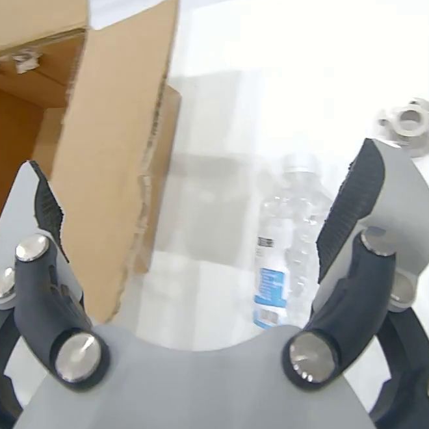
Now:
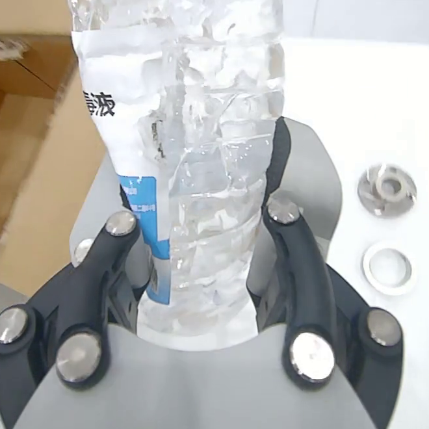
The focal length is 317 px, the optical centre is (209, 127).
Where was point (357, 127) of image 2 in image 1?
[368, 68]
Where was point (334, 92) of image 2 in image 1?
[338, 36]
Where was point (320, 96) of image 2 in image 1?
[324, 44]
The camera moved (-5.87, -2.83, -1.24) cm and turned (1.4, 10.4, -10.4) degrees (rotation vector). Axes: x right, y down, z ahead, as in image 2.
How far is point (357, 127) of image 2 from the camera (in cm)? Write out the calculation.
Same point in image 1: (368, 68)
Lens distortion: too large to triangulate
Depth: about 36.5 cm
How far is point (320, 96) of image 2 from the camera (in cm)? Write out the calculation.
Same point in image 1: (324, 44)
Lens distortion: small
Corrected for the turn = (324, 44) rotated by (-1.4, -10.4, 10.4) degrees = (274, 72)
Parallax in x = 274 - 320 = -46 px
Pixels from centre = 274 - 209 = 65 px
Depth = (focal length * move right - pixels from centre * move ahead) / parallax = (317 * (-5.87) - 65 * (-1.24)) / (-46) = (-1860.79 - (-80.6)) / (-46) = -1780.19 / (-46) = 38.7 cm
